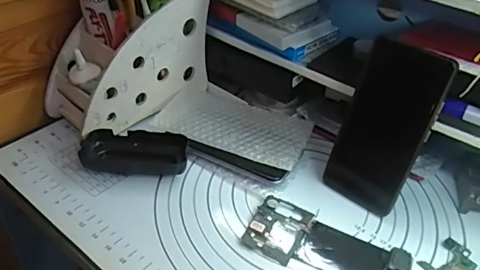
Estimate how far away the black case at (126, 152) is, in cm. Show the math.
Opposite edges: (77, 152), (186, 154)
Physical span ≈ 11.5 cm
Apparent span = √((186 − 77)² + (154 − 152)²) = 109 px
Focal length ≈ 440 px
Depth = focal length × physical span ÷ apparent span = 440 × 11.5 ÷ 109 = 46.4 cm
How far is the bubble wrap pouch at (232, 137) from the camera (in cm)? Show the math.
Opposite edges: (146, 119), (291, 176)
Physical span ≈ 17.9 cm
Apparent span = √((291 − 146)² + (176 − 119)²) = 156 px
Depth = focal length × physical span ÷ apparent span = 440 × 17.9 ÷ 156 = 50.5 cm
